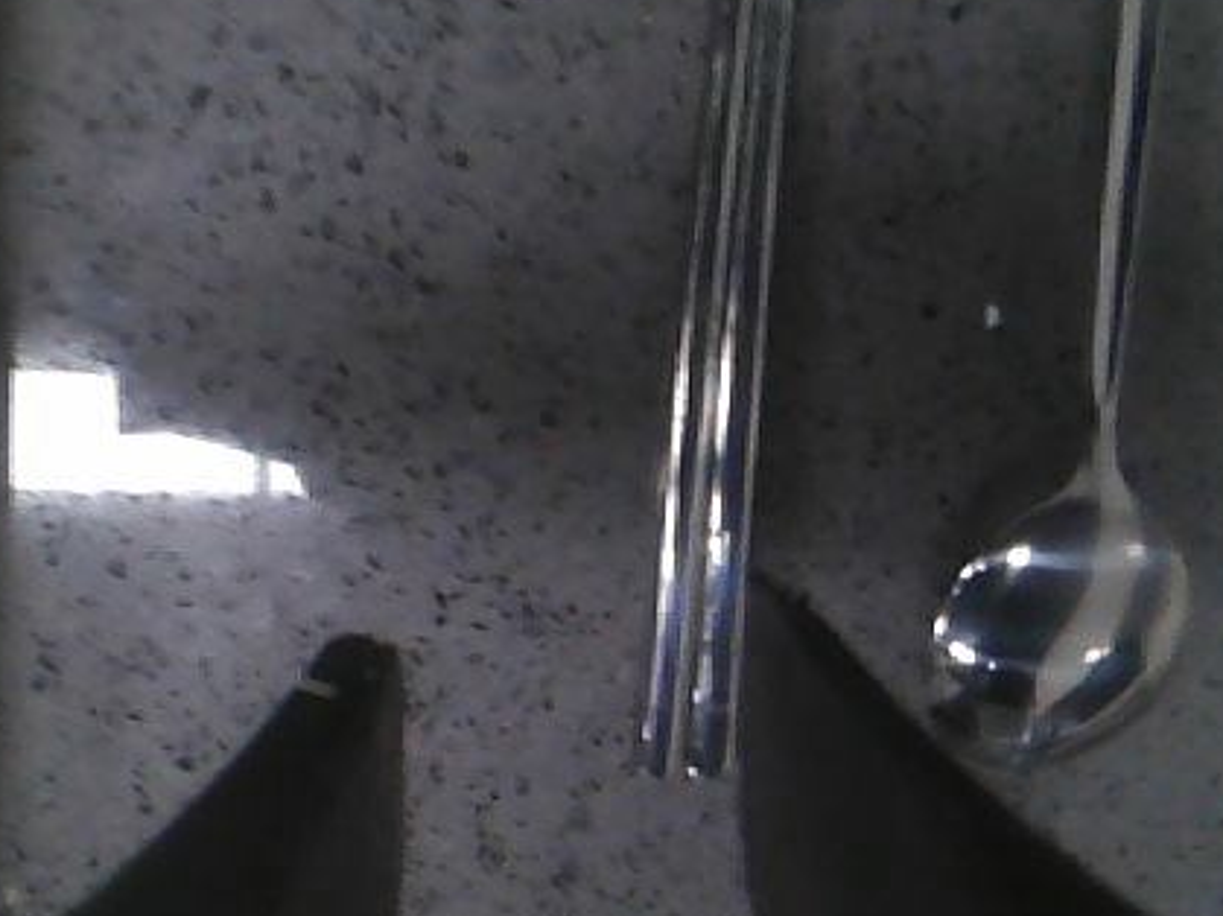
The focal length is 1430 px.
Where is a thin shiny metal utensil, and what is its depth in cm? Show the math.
Position in the image: (754, 4)
Edge pixels: (697, 222), (772, 229)
Span in pixels = sqrt((772 - 697)^2 + (229 - 222)^2) = 75 px
True span ≈ 1.0 cm
Depth = focal length * true span / span in pixels = 1430 * 1.0 / 75 = 19.1 cm
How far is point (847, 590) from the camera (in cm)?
20.6
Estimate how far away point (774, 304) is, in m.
0.199
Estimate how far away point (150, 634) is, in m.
0.198
